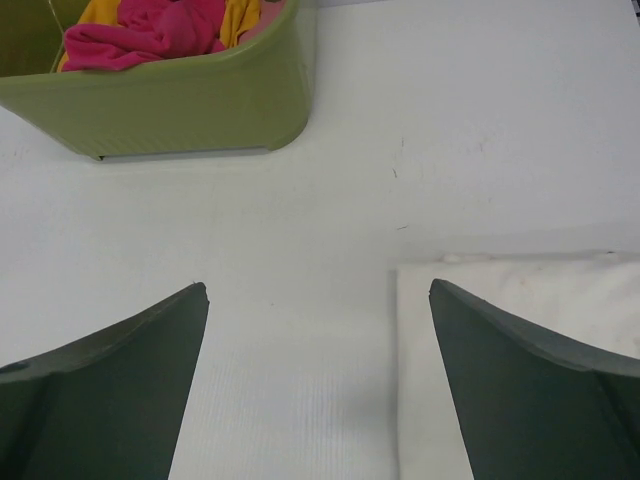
Q: Less than 5 inches from the camera: is that where the spot at (x=609, y=282) is?
A: no
Q: what depth is the spot at (x=326, y=297) at
Round it.
A: 16 inches
Q: Tell me how far into the scene the spot at (x=517, y=409) sits, measured from the camera. Round it.
A: 3 inches
Q: What's the z-distance of the spot at (x=160, y=259) from the camera? Round it.
A: 18 inches
Q: how far is it the spot at (x=609, y=440) to the spot at (x=160, y=259)
Round it.
A: 18 inches
Q: depth from camera for the spot at (x=609, y=440)
Round it.
A: 2 inches
Q: Checking: how far is the spot at (x=326, y=297) from the spot at (x=402, y=126)? Round it.
A: 9 inches
